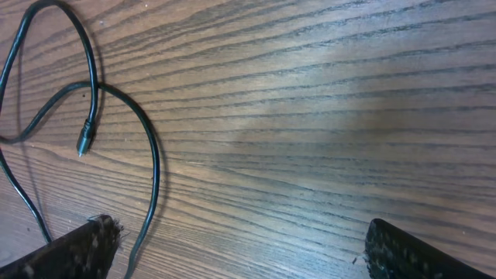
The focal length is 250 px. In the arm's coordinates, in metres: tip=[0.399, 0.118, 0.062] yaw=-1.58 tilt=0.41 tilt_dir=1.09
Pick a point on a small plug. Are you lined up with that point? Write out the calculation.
Small plug: pixel (87, 135)
Spot straight below the gripper: (286, 168)
Gap right in the picture: about -0.177 m
Gap up in the picture: about 0.005 m
Picture right, in the arm's axes = (cos(yaw), sin(yaw)) = (cos(-1.58), sin(-1.58)) = (-0.009, -1.000)
Picture up, in the arm's axes = (-sin(yaw), cos(yaw)) = (1.000, -0.009)
Move = gap right * picture right + gap up * picture up = -0.177 * (-0.009, -1.000) + 0.005 * (1.000, -0.009) = (0.007, 0.177) m
New position = tip + move = (0.399, 0.118) + (0.007, 0.177) = (0.406, 0.295) m
Length of the move = sqrt(0.007^2 + 0.177^2) = 0.177 m
Lined up (within 0.02 m)? 0.177 >= 0.02, so no
